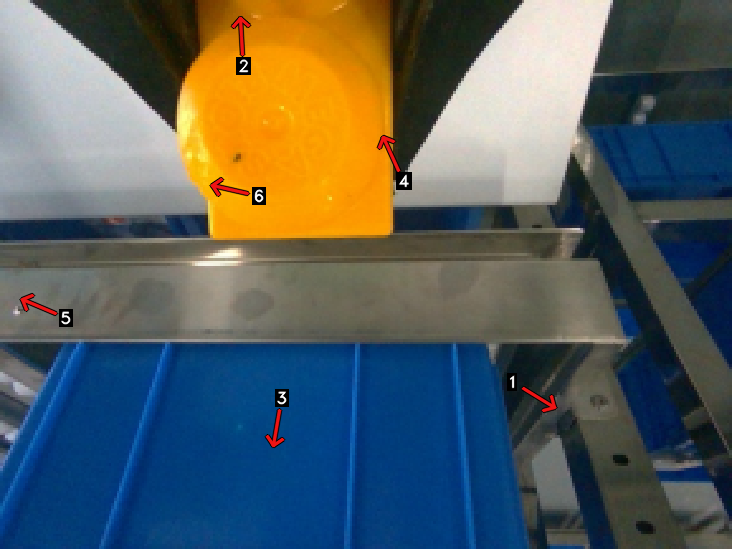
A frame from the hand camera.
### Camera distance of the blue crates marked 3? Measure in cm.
28.3 cm

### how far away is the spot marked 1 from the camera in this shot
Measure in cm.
41.5 cm

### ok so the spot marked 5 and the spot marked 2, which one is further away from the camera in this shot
The spot marked 5

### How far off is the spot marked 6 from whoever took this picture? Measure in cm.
6.4 cm

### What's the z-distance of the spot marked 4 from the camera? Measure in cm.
6.8 cm

